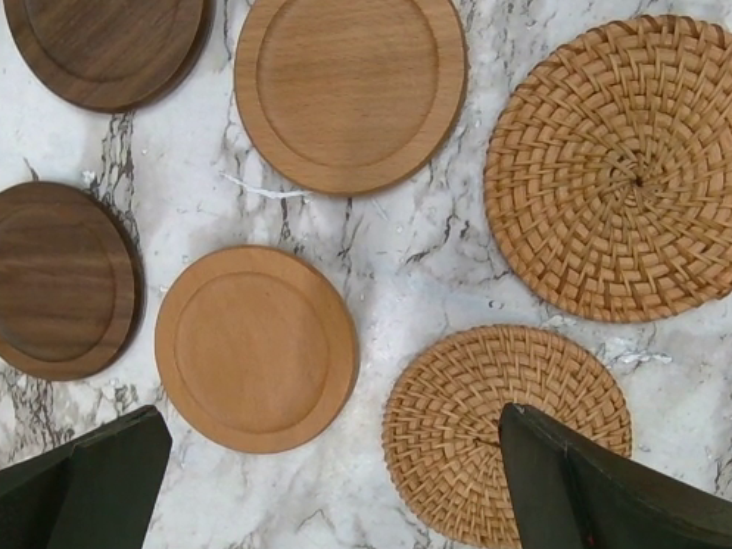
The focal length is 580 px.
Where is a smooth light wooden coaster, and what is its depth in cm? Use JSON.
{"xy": [255, 334], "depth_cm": 24.4}
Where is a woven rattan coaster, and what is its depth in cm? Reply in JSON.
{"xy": [644, 158], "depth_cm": 20.6}
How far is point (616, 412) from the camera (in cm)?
22.4
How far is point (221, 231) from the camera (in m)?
0.244
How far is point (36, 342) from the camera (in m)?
0.263
